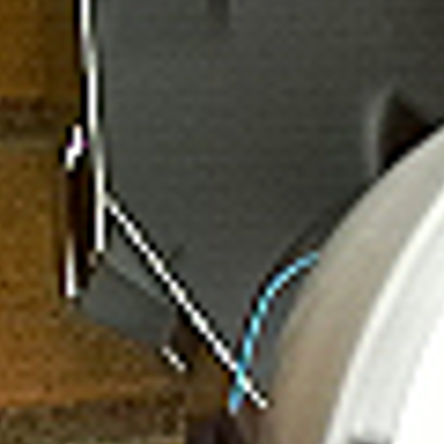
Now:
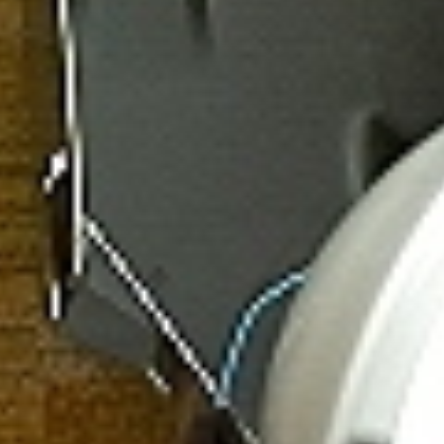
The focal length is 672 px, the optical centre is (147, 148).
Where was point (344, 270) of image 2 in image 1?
moved
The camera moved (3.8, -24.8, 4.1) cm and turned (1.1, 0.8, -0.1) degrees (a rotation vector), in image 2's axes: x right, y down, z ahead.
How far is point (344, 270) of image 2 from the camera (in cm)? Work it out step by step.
Same point in image 1: it moved, so can't triangulate
Depth by eye: about 14.9 cm
